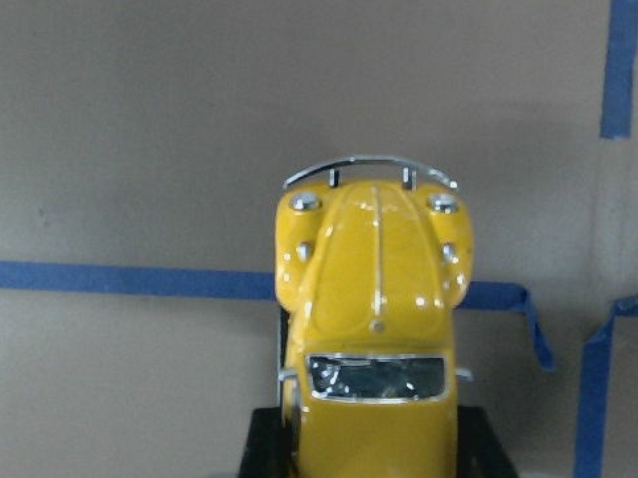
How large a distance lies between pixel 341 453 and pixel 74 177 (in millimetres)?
148

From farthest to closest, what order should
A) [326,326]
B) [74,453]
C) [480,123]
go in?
1. [74,453]
2. [480,123]
3. [326,326]

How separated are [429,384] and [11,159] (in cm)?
17.2

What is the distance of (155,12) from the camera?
0.210 meters

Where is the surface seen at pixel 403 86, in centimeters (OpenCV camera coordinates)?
(2.9, -5.3, 20.9)

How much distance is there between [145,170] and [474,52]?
4.81 inches

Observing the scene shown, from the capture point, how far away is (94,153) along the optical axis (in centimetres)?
21.8

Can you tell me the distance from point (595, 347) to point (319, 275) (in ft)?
0.436

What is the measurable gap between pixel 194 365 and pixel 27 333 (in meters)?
0.063

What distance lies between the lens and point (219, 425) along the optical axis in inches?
9.02

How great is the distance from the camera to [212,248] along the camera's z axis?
0.220 m

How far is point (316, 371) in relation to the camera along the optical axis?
127mm

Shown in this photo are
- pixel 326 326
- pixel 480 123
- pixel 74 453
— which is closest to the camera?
pixel 326 326

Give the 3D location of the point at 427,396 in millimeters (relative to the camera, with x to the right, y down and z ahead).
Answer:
(22, 32, 127)

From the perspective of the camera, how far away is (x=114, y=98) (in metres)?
0.215

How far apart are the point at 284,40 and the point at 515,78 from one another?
8.1 centimetres

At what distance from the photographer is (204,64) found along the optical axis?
21.2 cm

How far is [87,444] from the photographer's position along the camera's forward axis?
23.3cm

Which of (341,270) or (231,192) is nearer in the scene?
(341,270)

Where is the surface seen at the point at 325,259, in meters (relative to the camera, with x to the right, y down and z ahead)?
(0.001, 0.004, 0.134)

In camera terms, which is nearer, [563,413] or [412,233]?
[412,233]

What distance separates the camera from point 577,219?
212 millimetres

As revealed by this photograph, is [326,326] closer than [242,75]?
Yes
